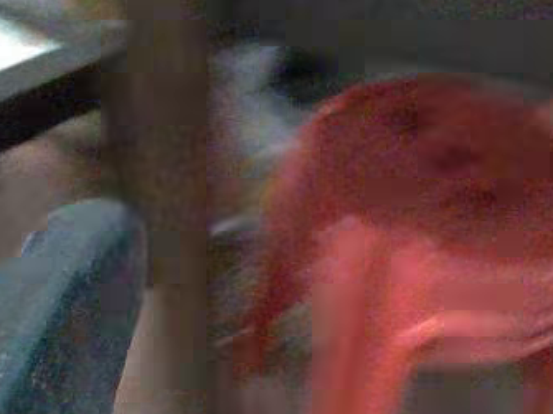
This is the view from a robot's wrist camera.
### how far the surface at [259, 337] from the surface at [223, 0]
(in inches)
20.4

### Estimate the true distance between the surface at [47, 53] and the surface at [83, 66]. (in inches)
2.1

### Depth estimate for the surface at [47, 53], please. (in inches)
31.9

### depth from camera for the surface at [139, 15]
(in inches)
15.4

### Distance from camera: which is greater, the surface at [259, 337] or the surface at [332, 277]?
surface at [259, 337]

